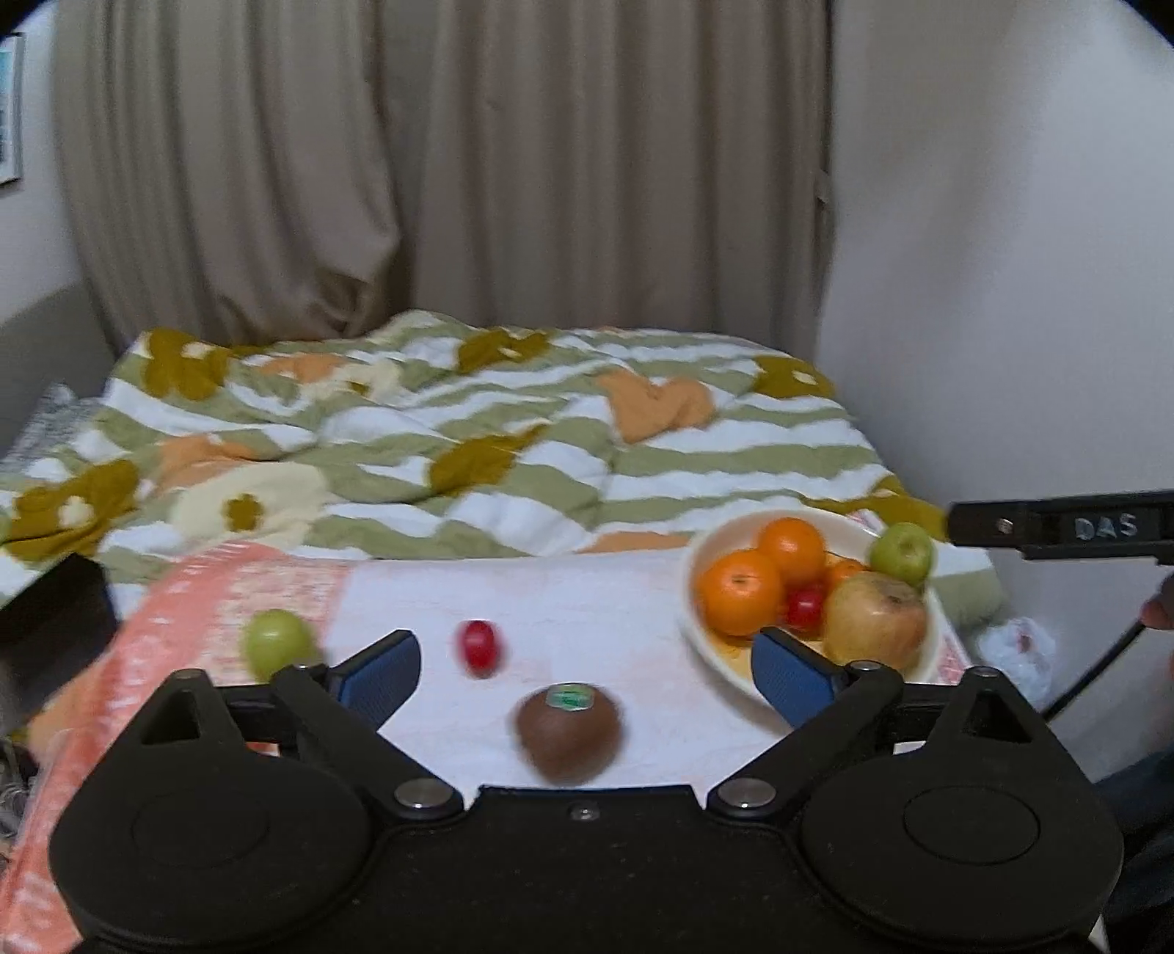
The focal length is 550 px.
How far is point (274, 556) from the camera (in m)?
0.47
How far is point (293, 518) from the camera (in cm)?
74.4
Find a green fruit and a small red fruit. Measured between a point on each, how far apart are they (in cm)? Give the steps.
Green fruit: pixel (275, 641), depth ≈ 30.4 cm
Small red fruit: pixel (478, 647), depth ≈ 33.9 cm
Offset in the image plane ≈ 13.0 cm
Depth offset = 33.9 − 30.4 = 3.5 cm
Total distance = √(offset in the image plane² + depth offset²) = √(13.0² + 3.5²) = 13.5 cm
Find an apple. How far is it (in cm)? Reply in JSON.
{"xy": [874, 617], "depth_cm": 30.1}
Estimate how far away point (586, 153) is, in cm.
115.2
